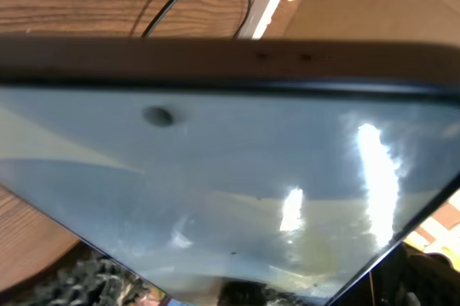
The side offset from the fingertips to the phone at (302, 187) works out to 1.0 centimeters right.
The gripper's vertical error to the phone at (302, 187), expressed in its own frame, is 4.3 centimeters up.
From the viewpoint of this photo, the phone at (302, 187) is 5.3 centimeters away.
